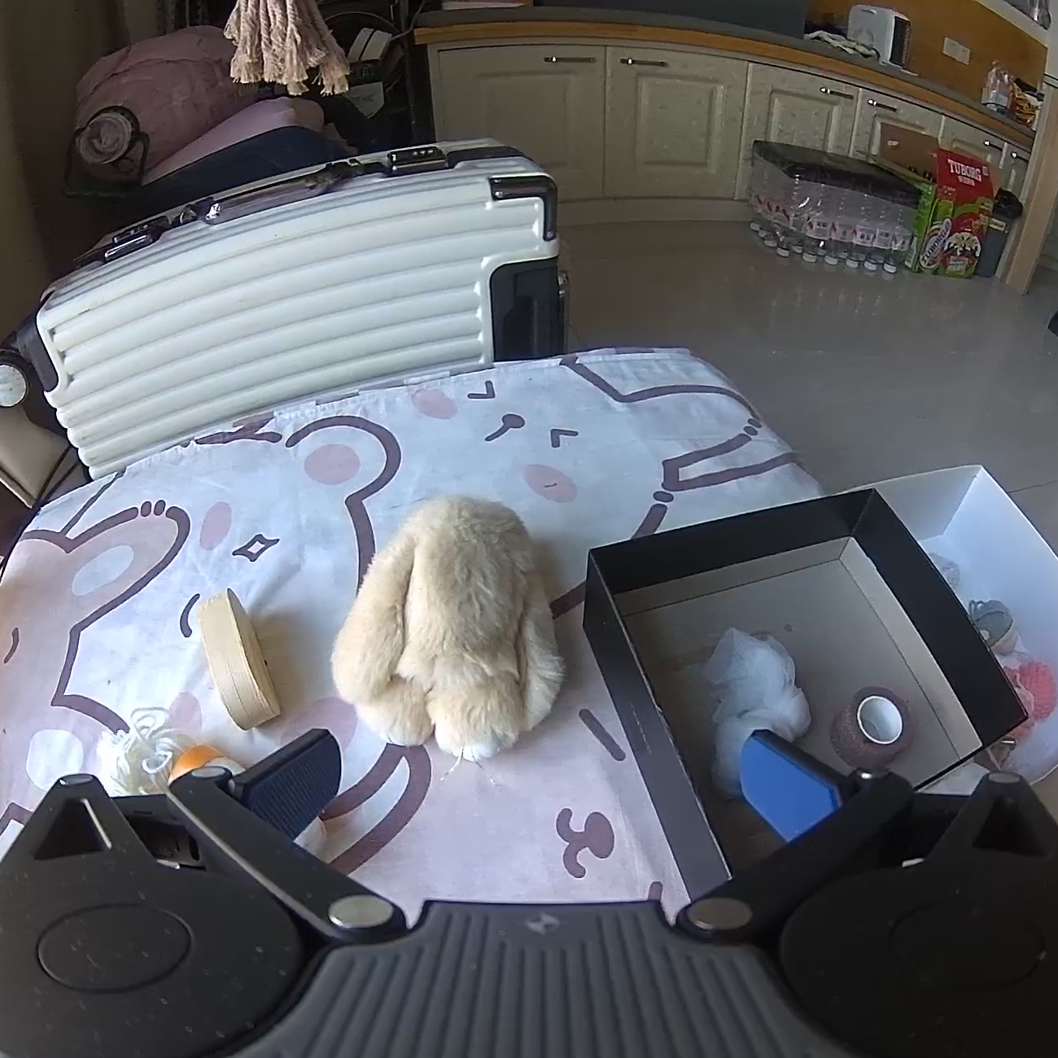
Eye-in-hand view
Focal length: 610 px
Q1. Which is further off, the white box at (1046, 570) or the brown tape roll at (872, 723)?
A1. The white box, it's more distant.

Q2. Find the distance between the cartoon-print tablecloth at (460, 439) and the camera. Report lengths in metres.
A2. It's 0.482 m away.

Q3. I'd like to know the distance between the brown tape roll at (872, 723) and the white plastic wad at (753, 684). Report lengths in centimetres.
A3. Just about 8.5 cm.

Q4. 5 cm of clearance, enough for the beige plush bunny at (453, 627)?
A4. no

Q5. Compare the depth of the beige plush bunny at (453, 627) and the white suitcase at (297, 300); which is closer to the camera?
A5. The beige plush bunny is closer.

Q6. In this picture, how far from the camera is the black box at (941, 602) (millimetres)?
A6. Around 310 mm.

